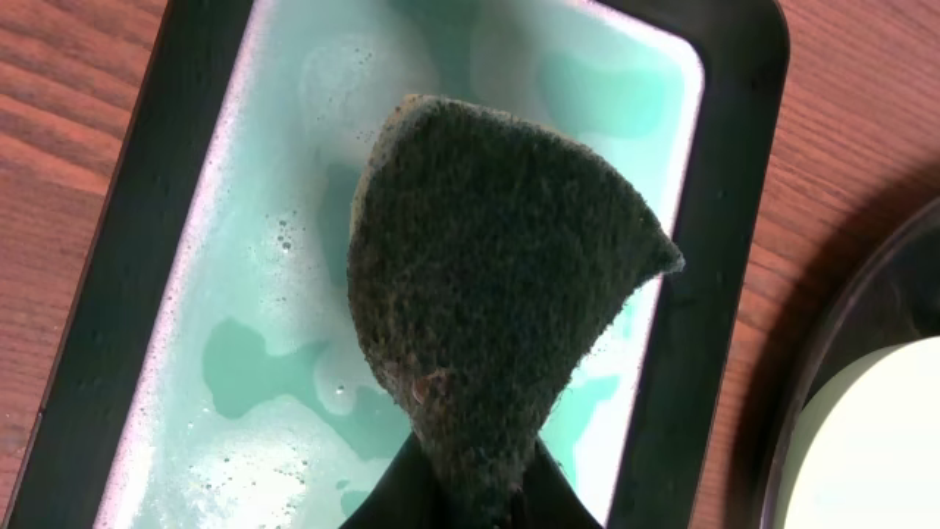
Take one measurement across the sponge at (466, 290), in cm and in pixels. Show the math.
Physical span ≈ 4.9 cm
Opposite edges: (392, 396), (571, 141)
Apparent span = √((571 - 392)² + (396 - 141)²) = 312 px
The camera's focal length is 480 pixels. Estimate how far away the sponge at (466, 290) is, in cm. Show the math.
Distance = focal length · physical span / apparent span = 480 · 4.9 / 312 = 7.5 cm
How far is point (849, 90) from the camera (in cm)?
22.5
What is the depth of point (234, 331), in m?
0.157
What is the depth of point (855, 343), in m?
0.213
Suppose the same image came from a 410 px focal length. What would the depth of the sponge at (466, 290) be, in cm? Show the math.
Distance = focal length · physical span / apparent span = 410 · 4.9 / 312 = 6.4 cm
